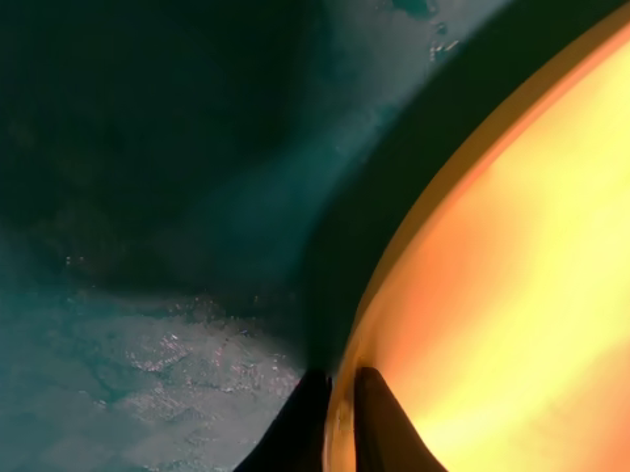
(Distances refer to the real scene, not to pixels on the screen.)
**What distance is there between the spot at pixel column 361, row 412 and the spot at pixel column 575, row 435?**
~3.2 in

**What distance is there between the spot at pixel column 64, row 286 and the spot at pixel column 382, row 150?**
~2.5 in

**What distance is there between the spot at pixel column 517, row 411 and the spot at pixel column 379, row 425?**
~2.4 in

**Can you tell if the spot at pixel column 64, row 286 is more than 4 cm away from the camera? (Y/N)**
Y

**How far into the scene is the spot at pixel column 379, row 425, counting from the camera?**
~2.6 in

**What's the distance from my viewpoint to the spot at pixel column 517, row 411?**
~4.2 in

